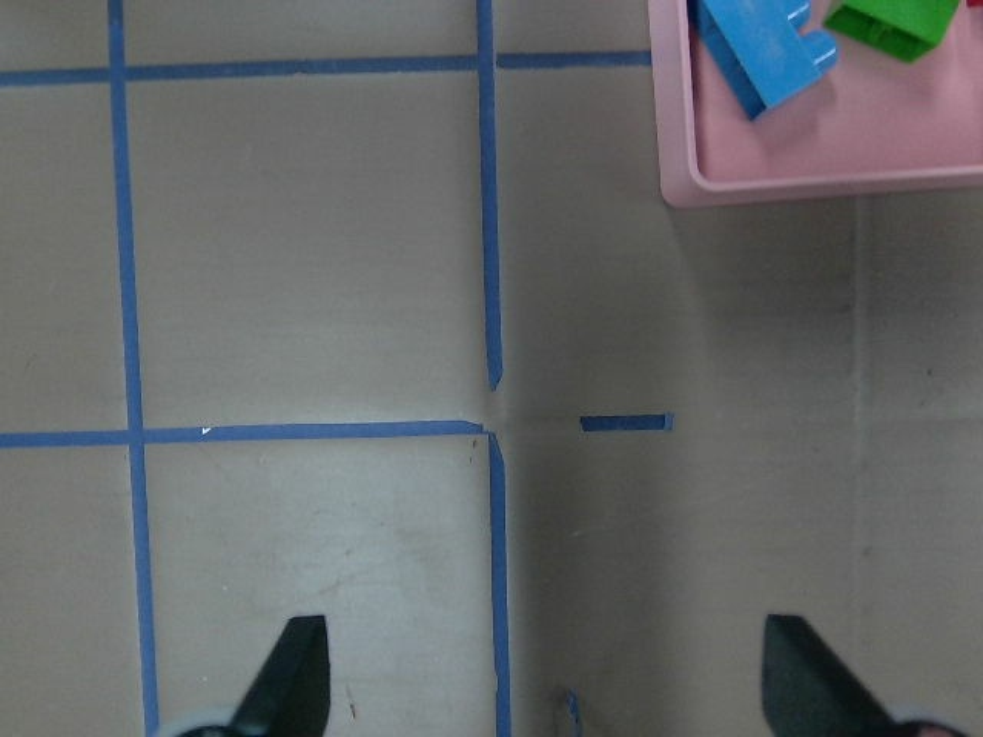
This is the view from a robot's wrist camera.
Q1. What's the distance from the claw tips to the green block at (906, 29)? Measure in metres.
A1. 0.448 m.

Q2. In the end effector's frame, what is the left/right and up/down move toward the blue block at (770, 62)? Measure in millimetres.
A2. Right by 151 mm, then up by 212 mm.

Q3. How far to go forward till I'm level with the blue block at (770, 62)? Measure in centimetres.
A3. 29.6 cm.

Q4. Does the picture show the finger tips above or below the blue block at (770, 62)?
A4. Below.

